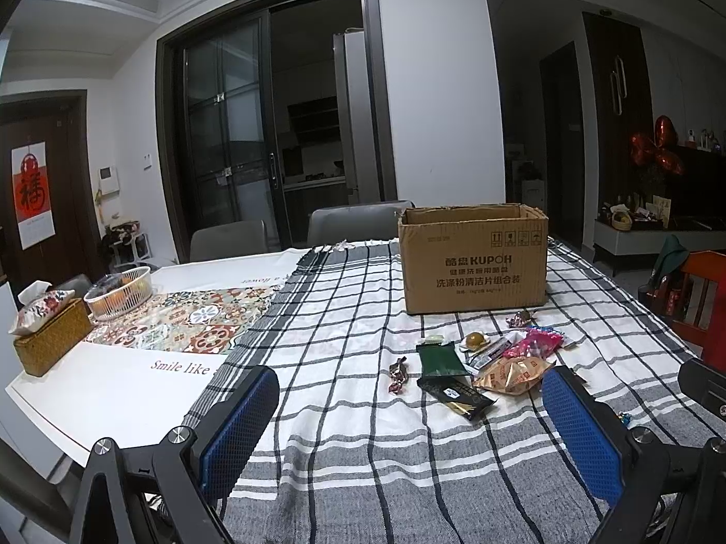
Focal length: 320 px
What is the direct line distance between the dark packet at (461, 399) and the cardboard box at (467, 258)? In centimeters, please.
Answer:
About 22.6 centimeters
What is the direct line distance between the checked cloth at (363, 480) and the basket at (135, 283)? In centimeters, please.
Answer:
About 89.4 centimeters
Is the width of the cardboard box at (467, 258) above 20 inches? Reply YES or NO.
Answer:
NO
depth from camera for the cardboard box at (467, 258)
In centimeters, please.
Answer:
About 48.1 centimeters
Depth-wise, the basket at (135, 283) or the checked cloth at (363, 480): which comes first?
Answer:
The checked cloth
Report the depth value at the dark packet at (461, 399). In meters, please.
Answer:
About 0.324 meters
